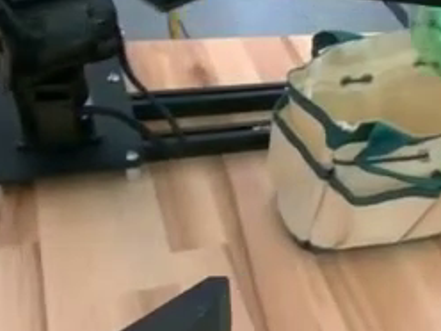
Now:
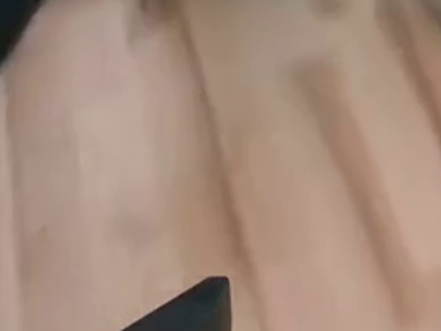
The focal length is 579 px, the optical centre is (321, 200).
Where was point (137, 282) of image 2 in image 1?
out of view
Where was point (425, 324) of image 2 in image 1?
out of view
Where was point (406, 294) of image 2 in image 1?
out of view
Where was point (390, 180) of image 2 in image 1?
out of view
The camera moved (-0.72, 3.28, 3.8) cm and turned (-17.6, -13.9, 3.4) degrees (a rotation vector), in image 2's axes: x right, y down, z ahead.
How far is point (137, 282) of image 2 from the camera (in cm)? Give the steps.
In image 1: out of view, so can't triangulate
Depth ≈ 34.6 cm
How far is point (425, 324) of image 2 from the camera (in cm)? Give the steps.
In image 1: out of view, so can't triangulate
Depth ≈ 33.0 cm
